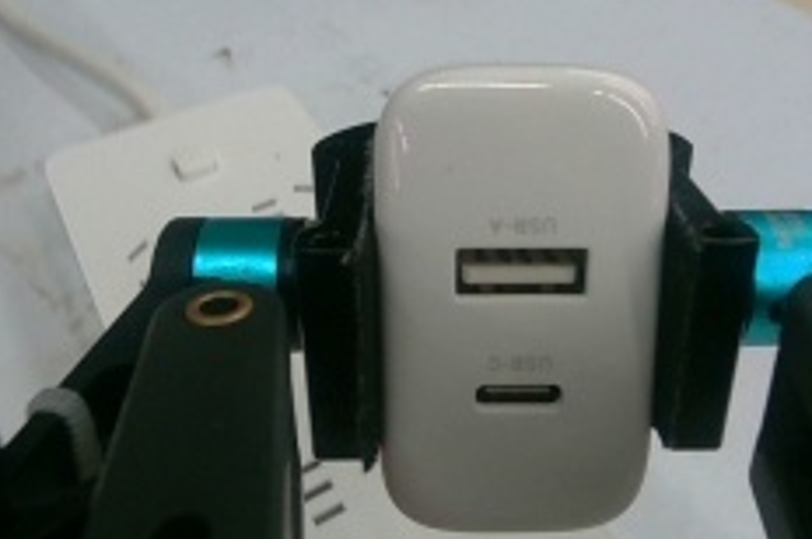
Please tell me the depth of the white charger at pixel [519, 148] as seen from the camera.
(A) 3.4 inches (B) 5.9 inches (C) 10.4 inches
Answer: (A)
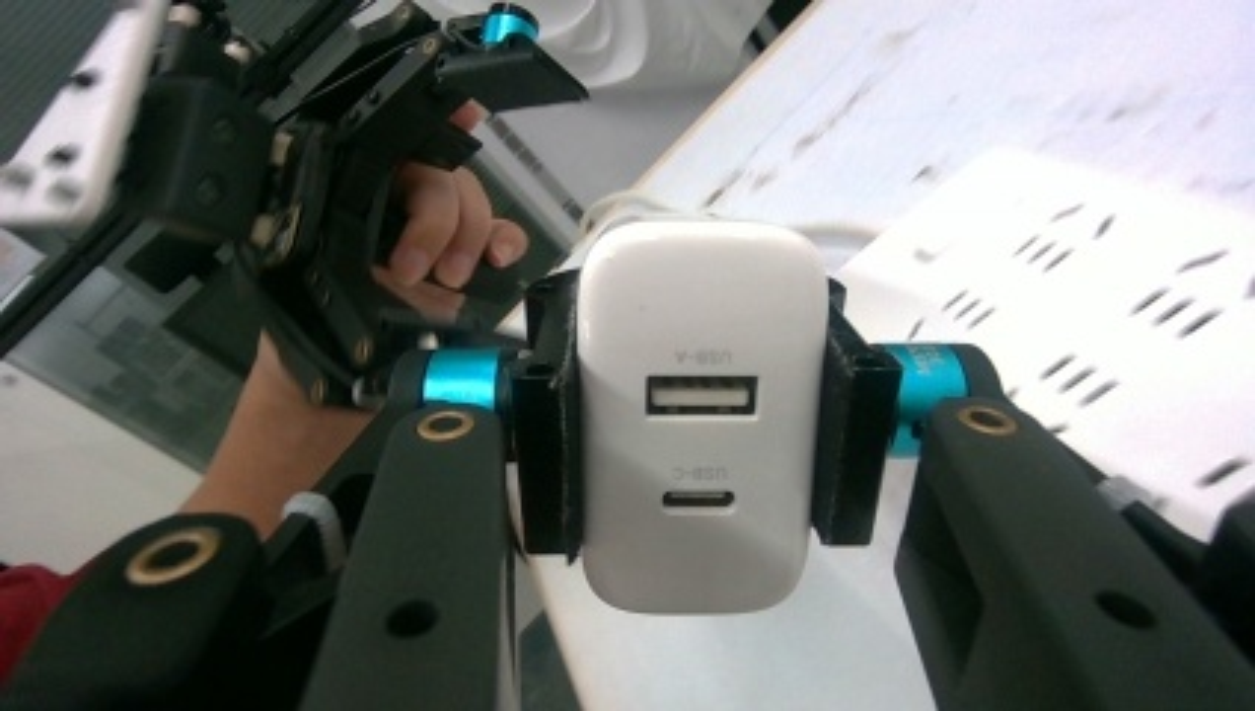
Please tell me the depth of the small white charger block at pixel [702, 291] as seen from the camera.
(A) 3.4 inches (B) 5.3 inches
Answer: (A)
